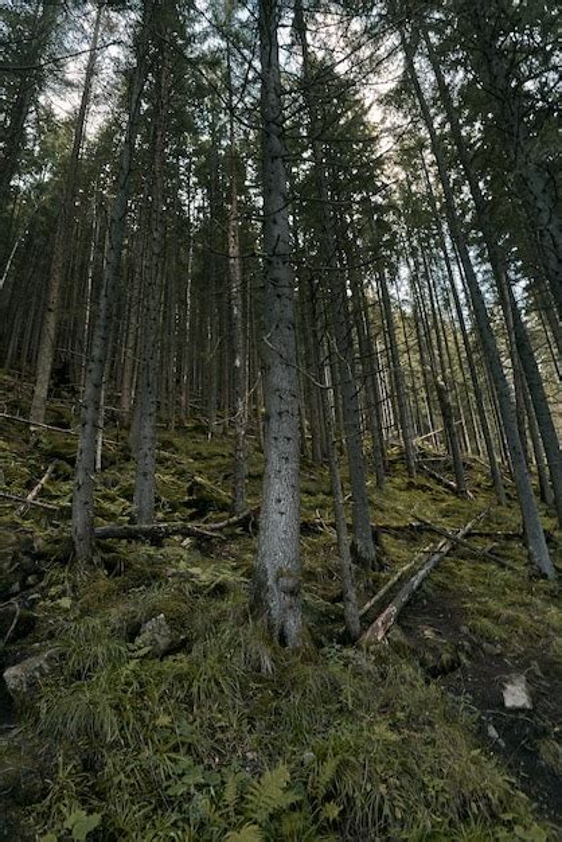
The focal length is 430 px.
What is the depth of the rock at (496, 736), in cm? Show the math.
Edges: (487, 722), (503, 748)
Physical size ≈ 27.6 cm
Size in pixels = sqrt((503 - 487)^2 + (748 - 722)^2) = 31 px
Depth = focal length * physical size / size in pixels = 430 * 27.6 / 31 = 382.8 cm
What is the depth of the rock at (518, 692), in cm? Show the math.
Edges: (517, 674), (517, 710)
Physical size ≈ 35.5 cm
Size in pixels = 710 - 674 = 36 px
Depth = focal length * physical size / size in pixels = 430 * 35.5 / 36 = 424.0 cm
